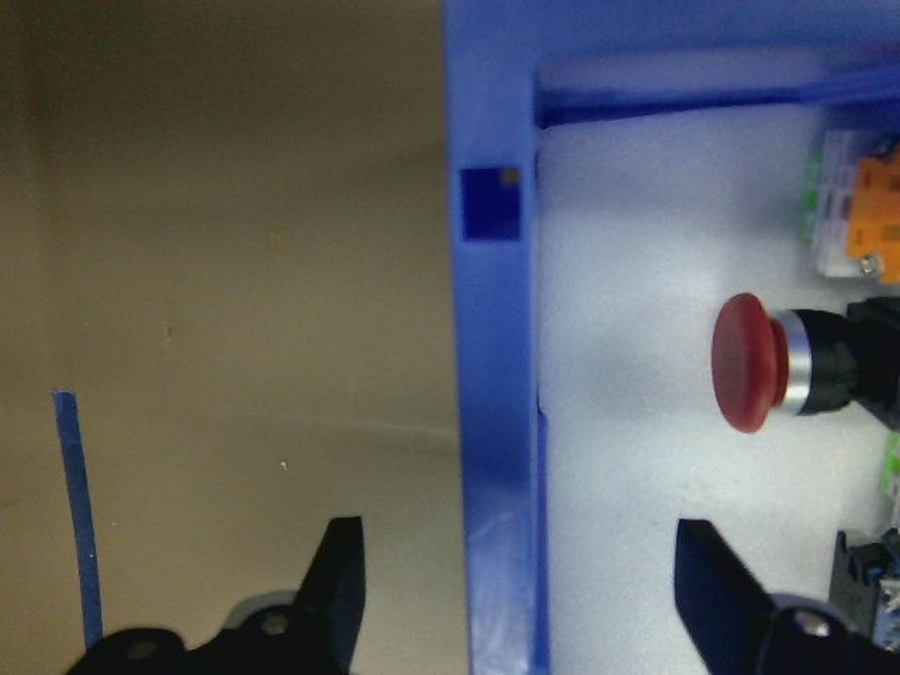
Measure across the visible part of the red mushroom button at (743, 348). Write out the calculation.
Actual size ≈ 3.7 cm
Edge pixels: (740, 294), (749, 432)
Size in the image = √((749 - 740)² + (432 - 294)²) = 138 px
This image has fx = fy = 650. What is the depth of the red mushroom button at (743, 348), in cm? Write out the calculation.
Depth = focal length · actual size / size in the image = 650 · 3.7 / 138 = 17.4 cm
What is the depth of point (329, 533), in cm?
14.1
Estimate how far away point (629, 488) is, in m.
0.219
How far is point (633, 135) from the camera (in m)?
0.192
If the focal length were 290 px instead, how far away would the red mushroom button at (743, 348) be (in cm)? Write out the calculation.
Depth = focal length · actual size / size in the image = 290 · 3.7 / 138 = 7.8 cm
